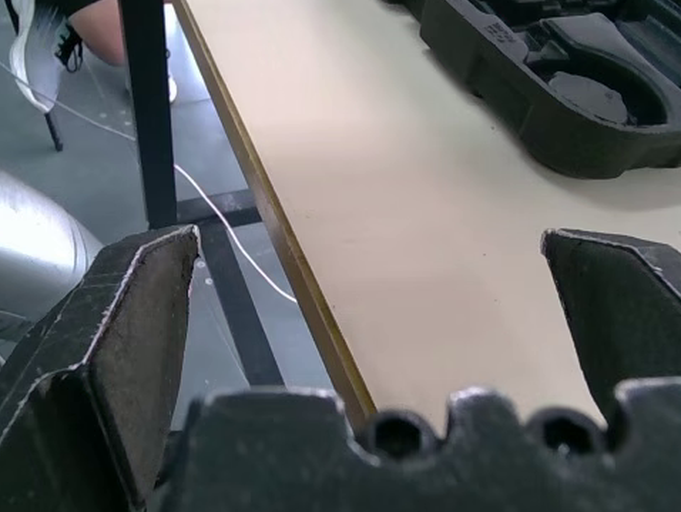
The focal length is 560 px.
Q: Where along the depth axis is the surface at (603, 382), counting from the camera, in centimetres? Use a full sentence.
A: The z-distance from the camera to the surface at (603, 382) is 8.7 centimetres.
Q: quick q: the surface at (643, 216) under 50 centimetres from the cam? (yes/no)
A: yes
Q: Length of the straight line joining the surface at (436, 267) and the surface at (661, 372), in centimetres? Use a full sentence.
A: Taking depth into account, the surface at (436, 267) and the surface at (661, 372) are 10.5 centimetres apart.
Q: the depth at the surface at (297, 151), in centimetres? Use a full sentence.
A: The camera sees the surface at (297, 151) at a depth of 19.8 centimetres.
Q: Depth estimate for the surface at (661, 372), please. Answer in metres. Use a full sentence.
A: From where the picture was taken, the surface at (661, 372) is about 0.072 metres away.
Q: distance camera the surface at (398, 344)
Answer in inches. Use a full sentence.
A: Measured from the camera, the surface at (398, 344) is 6.2 inches away.
